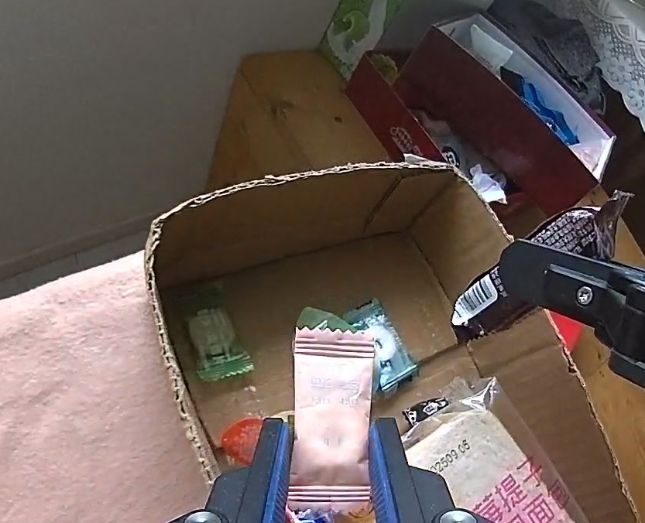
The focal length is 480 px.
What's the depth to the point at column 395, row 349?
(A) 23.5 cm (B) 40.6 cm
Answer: A
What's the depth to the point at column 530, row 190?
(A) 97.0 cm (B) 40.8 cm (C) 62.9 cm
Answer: C
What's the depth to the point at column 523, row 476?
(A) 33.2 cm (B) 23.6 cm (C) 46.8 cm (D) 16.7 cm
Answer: D
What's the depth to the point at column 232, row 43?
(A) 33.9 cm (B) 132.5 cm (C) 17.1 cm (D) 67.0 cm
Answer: D
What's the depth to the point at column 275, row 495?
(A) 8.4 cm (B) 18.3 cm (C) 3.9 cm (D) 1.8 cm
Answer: A
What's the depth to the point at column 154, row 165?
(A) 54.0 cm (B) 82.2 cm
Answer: B
